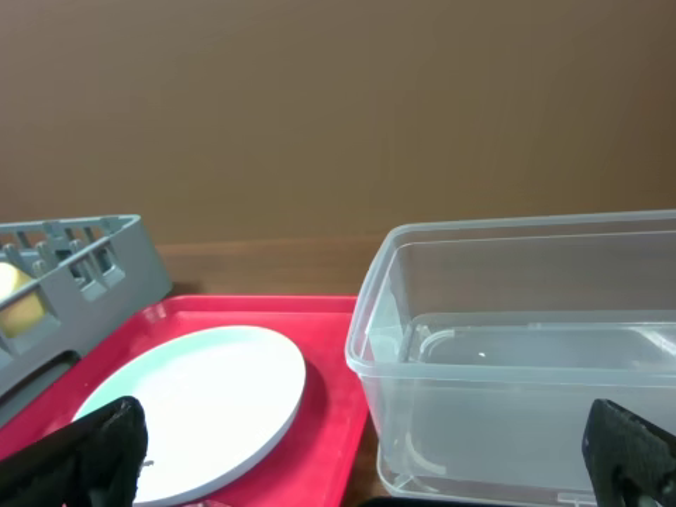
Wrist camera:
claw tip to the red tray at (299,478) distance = 9.2 in
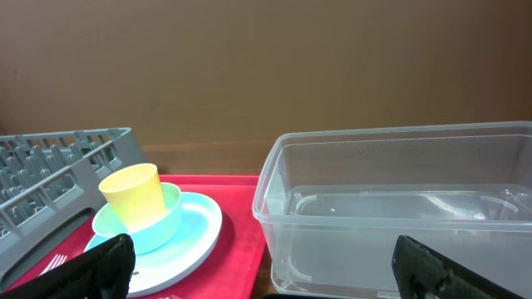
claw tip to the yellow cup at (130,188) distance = 11.4 in
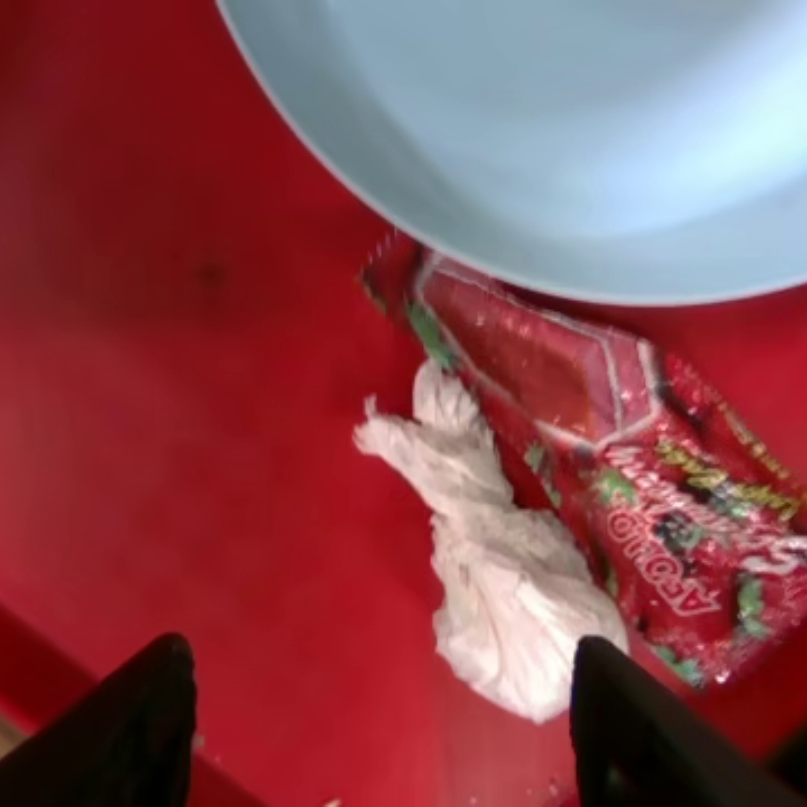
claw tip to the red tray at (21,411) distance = 5.1 in
